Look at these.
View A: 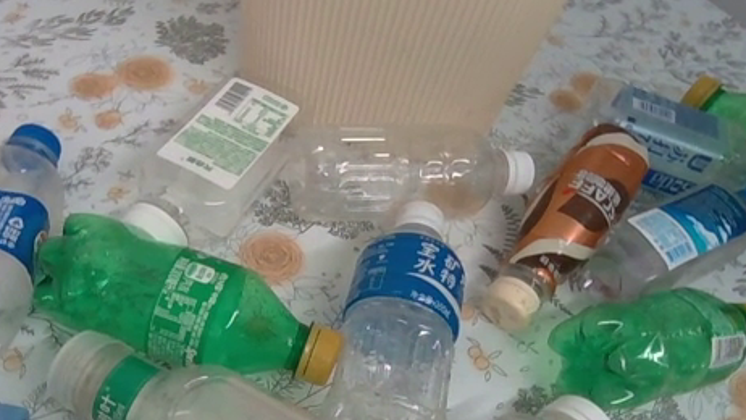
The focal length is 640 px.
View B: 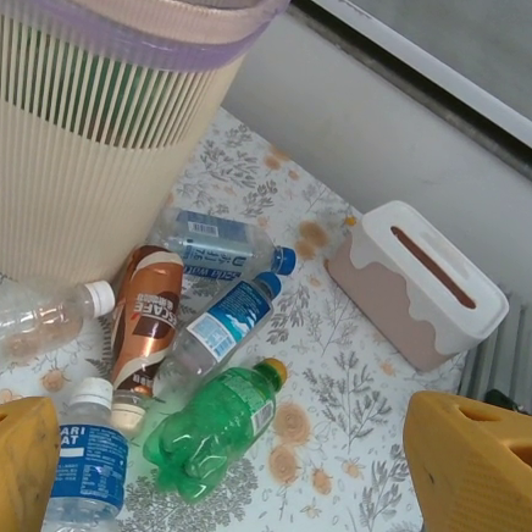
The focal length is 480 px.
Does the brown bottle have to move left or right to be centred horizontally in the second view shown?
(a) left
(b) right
b
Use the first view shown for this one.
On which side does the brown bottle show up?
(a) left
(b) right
b
